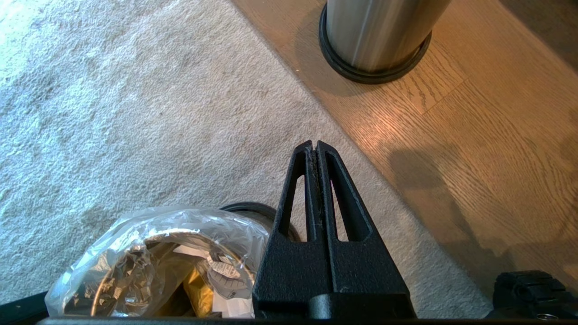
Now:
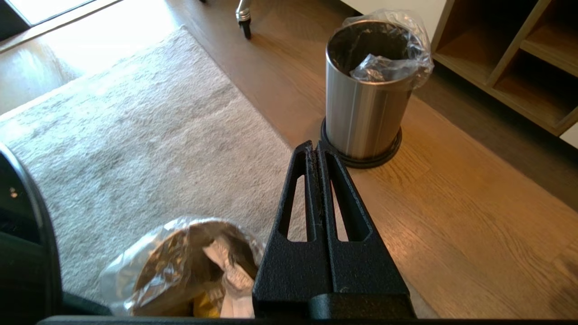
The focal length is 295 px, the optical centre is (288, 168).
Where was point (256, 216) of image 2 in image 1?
[243, 155]
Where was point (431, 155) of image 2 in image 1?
[467, 59]
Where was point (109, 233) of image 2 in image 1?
[71, 184]
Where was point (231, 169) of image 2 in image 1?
[203, 92]
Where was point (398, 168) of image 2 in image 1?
[422, 80]
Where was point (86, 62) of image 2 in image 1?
out of view
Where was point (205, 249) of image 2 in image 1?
[180, 248]
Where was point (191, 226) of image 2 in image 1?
[149, 240]
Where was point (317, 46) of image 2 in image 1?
out of view
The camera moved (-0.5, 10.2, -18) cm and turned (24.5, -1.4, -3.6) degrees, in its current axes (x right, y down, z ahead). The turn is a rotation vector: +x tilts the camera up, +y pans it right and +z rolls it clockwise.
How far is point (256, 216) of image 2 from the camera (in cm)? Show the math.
Same point in image 1: (243, 155)
Lens distortion: small
With the camera's turn undone = (243, 155) rotated by (-24.5, 1.4, 3.6) degrees = (244, 284)
Shift in y = 284 − 216 = 68 px
Pixels from centre = 284 − 168 = 116 px
Depth = (focal length × move down − pixels from centre × move ahead) / shift = (295 × 10.2 − 116 × (-18)) / 68 = (3009 − (-2088)) / 68 = 5097 / 68 = 75.0 cm
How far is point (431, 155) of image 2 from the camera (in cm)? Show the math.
Same point in image 1: (467, 59)
Lens distortion: small
With the camera's turn undone = (467, 59) rotated by (-24.5, 1.4, 3.6) degrees = (470, 200)
Shift in y = 200 − 155 = 45 px
Pixels from centre = 200 − 168 = 32 px
Depth = (focal length × move down − pixels from centre × move ahead) / shift = (295 × 10.2 − 32 × (-18)) / 45 = (3009 − (-576)) / 45 = 3585 / 45 = 79.7 cm
